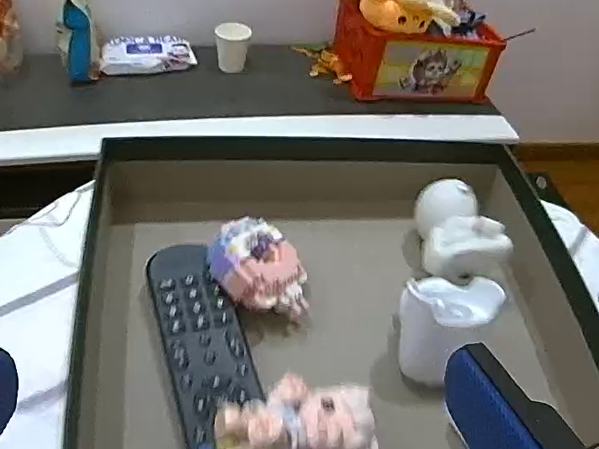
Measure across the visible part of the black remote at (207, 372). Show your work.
Actual size: about 4.3 cm
Endpoints: (170, 381), (252, 362)
Size in the image = sqrt((252 - 170)^2 + (381 - 362)^2) = 84 px
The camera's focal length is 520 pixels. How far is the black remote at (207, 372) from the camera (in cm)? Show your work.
Distance = focal length * actual size / size in the image = 520 * 4.3 / 84 = 26.6 cm
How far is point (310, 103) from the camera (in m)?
1.009
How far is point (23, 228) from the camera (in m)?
0.335
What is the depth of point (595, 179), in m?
1.554
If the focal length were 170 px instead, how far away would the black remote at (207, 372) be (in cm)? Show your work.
Distance = focal length * actual size / size in the image = 170 * 4.3 / 84 = 8.7 cm
